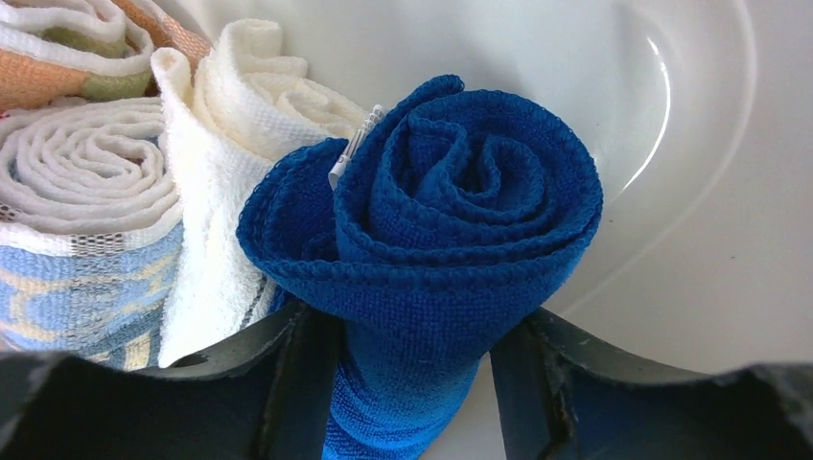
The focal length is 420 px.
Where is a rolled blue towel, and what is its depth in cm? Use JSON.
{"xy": [451, 212], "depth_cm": 9.0}
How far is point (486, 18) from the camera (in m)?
0.12
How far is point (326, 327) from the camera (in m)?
0.12
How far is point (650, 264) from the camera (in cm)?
15.0
